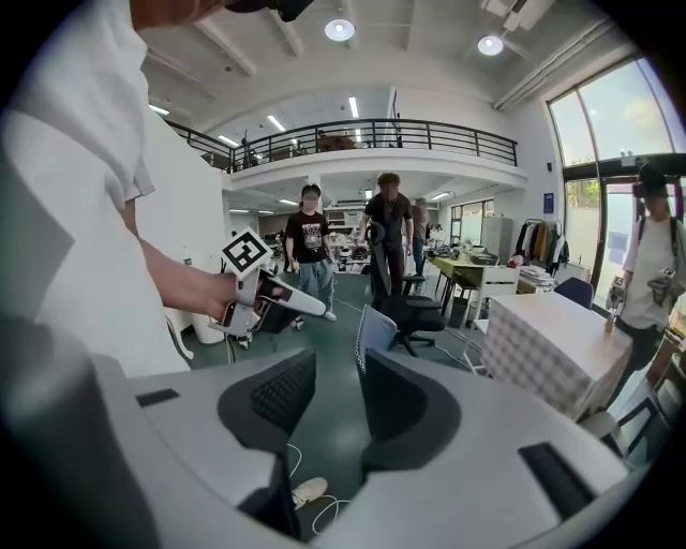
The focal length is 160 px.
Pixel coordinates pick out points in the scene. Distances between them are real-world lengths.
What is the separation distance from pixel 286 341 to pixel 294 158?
3.740 meters

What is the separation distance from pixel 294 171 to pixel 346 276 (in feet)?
9.094

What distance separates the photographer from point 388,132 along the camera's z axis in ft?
9.651

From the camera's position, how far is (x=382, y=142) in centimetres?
300.7

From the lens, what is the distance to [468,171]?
8.837 feet

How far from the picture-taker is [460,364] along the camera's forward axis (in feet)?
3.667

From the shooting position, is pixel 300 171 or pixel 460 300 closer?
pixel 460 300

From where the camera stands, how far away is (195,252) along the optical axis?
60.27 inches

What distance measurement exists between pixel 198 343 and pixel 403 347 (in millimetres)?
2210

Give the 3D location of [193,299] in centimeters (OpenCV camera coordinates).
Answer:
(-23.8, 4.2, 20.6)

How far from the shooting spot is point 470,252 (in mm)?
1550

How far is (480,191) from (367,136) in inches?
163.43

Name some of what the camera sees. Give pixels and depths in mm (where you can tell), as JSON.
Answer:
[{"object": "chair", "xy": [376, 327], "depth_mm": 601}, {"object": "table", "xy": [548, 343]}]

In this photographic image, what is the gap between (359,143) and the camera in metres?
3.234

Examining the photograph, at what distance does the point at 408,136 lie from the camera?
2.861 m

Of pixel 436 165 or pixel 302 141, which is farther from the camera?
pixel 302 141

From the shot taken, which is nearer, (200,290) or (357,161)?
(200,290)

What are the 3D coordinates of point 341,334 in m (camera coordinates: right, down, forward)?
(-0.003, 0.662, 1.714)
